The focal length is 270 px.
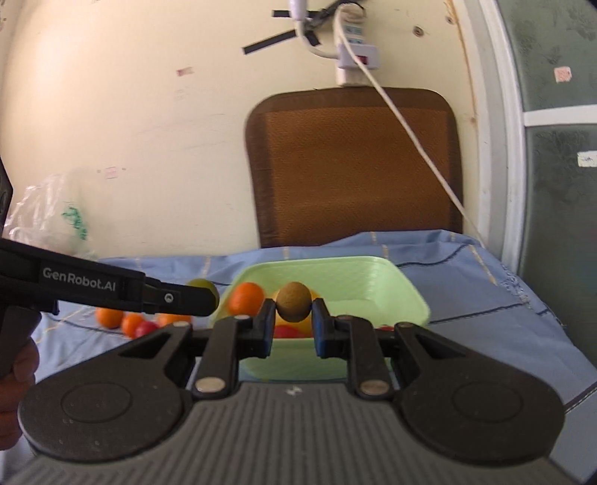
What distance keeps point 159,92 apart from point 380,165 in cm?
43.6

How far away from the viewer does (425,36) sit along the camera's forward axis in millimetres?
382

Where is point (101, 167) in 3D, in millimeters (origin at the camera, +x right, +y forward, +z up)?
(-414, 488, 156)

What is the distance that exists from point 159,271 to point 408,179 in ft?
1.580

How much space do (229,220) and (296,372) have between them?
35.5cm

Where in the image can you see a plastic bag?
[49, 216]

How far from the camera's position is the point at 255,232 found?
50.2 centimetres

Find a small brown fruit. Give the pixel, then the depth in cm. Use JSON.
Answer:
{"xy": [293, 301], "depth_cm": 13.9}

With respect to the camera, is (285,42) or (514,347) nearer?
(514,347)

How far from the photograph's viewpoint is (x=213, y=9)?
39.3cm

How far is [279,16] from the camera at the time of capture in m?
0.393

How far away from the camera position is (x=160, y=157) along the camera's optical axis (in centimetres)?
47.7

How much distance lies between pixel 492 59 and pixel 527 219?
30.0cm

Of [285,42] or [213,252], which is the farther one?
[213,252]

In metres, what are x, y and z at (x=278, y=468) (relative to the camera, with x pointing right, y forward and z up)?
(-0.002, 0.034, -0.037)

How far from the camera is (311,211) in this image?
1.527 feet

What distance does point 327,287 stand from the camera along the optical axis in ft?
1.082

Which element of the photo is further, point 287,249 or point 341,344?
point 287,249

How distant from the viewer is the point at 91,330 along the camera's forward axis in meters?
0.274
